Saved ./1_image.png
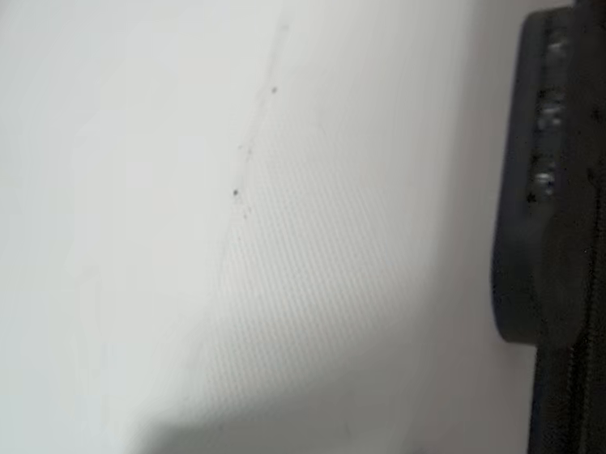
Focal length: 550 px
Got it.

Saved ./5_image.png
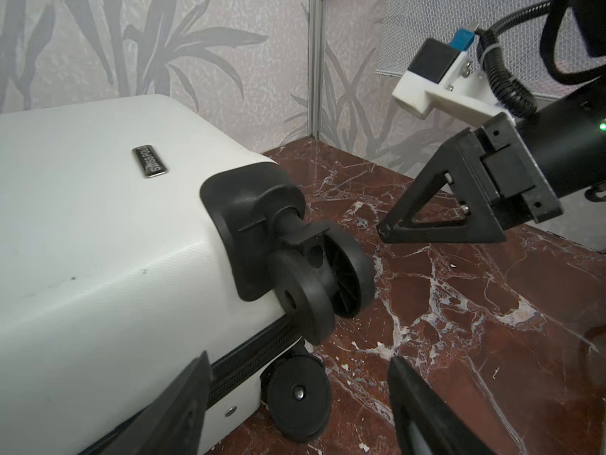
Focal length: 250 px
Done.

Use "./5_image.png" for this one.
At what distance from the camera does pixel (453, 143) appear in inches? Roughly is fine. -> 6 inches or so.
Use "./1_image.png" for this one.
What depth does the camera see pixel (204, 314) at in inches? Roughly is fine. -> It's 4 inches away.
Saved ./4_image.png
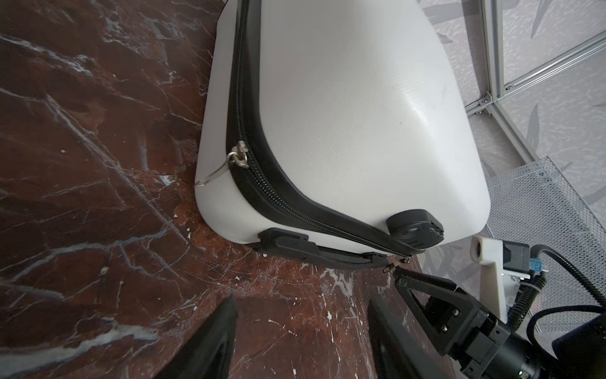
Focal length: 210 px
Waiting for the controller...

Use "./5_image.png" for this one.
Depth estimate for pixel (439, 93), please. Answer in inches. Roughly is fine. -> 8 inches, roughly.
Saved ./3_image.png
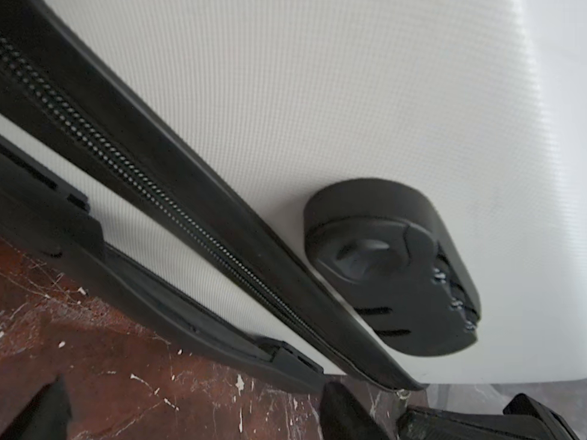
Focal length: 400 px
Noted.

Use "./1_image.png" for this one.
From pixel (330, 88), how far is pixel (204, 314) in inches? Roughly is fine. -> It's about 2 inches.
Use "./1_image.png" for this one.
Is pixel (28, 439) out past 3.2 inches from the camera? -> Yes.
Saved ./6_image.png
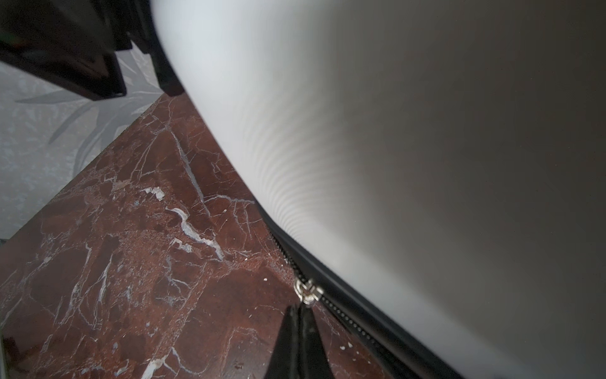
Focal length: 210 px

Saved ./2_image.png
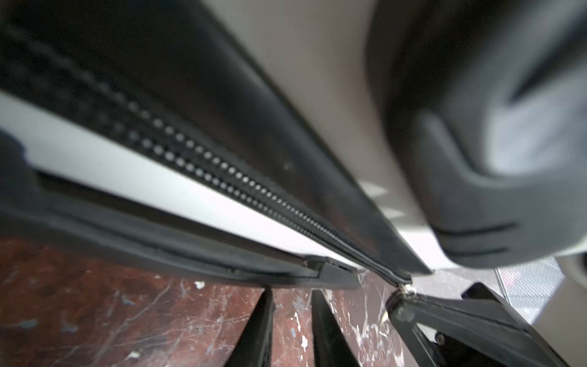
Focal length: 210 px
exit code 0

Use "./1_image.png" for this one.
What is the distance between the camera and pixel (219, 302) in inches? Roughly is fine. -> About 4 inches from the camera.
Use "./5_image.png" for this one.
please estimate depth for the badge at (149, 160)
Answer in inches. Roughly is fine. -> 7 inches, roughly.
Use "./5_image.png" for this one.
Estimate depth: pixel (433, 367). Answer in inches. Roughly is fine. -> The depth is 11 inches.
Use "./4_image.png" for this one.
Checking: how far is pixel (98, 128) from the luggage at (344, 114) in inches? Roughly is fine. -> Estimated: 8 inches.
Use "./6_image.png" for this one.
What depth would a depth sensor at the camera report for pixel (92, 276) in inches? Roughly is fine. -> 11 inches from the camera.
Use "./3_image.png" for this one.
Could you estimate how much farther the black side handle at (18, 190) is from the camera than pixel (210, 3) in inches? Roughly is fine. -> About 1 inch.
